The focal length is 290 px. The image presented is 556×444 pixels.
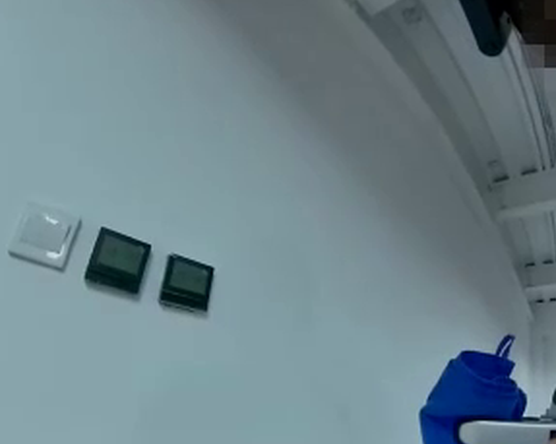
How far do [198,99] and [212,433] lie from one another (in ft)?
2.262

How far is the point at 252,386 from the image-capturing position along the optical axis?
19.46 inches

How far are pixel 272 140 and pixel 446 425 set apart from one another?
0.730 m

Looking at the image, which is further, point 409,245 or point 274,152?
point 409,245

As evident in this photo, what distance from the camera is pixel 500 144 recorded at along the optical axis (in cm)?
189.1

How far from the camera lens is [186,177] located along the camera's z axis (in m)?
0.597

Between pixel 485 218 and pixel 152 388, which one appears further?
pixel 485 218

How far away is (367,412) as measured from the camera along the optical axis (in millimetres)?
629

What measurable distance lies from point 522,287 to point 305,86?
3.099 metres

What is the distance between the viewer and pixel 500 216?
2121 mm

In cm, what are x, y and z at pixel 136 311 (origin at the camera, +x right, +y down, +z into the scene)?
(-23.2, 13.0, 44.3)

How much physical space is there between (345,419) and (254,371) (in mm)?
292

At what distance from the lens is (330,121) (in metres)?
0.983

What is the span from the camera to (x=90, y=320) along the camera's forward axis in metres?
0.397

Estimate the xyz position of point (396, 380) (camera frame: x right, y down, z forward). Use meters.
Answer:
(0.360, 0.467, 0.744)

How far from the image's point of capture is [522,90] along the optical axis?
1.508 m

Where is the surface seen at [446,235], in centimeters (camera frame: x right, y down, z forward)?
(82.5, 2.5, 133.3)

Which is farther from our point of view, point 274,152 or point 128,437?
point 274,152

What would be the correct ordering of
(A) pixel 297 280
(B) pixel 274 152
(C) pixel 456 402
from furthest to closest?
(B) pixel 274 152 > (A) pixel 297 280 > (C) pixel 456 402

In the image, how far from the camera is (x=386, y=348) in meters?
0.768

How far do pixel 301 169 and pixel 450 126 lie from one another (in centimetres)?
155.0

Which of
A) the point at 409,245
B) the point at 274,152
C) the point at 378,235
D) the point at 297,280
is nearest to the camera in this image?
the point at 297,280

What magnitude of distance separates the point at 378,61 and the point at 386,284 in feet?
3.477
